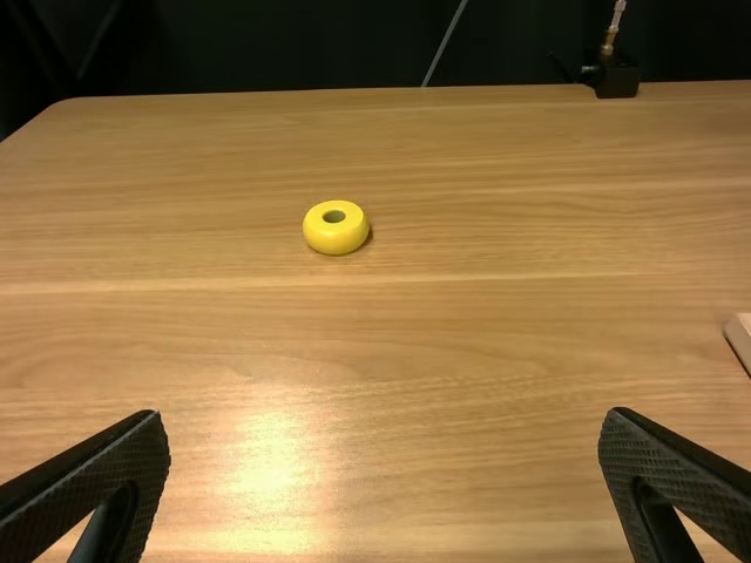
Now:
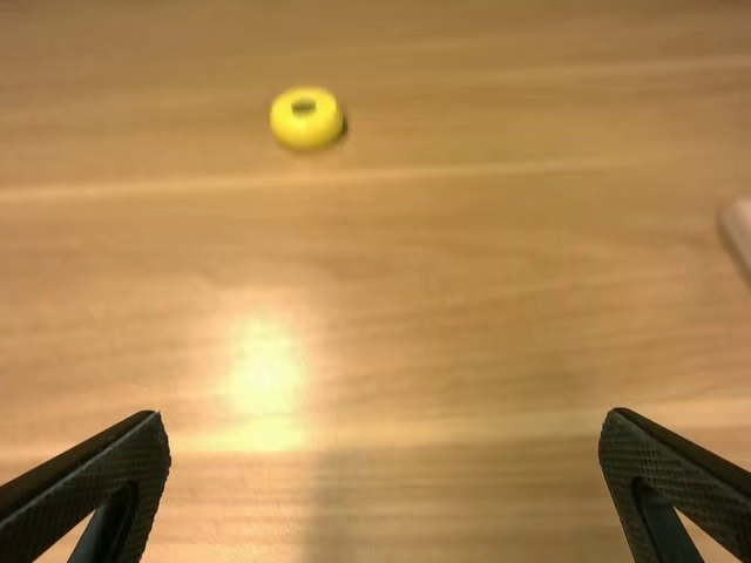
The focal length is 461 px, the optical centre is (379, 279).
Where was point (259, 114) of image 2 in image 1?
[294, 220]
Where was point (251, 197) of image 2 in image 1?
[282, 297]
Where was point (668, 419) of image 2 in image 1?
hidden
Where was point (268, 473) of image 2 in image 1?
out of view
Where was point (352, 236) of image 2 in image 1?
[375, 337]
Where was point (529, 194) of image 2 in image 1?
[541, 301]
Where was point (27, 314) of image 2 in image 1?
[69, 402]
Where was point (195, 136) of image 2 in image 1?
[234, 239]
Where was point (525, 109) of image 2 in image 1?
[535, 222]
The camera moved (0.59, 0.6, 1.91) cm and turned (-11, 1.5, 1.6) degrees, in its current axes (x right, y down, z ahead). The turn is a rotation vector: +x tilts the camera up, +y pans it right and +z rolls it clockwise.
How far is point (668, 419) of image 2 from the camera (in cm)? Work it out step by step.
Same point in image 1: hidden, so can't triangulate
Depth by eye ≈ 19.3 cm
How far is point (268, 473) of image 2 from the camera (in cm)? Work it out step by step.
Same point in image 1: out of view, so can't triangulate
Depth by eye ≈ 18.4 cm
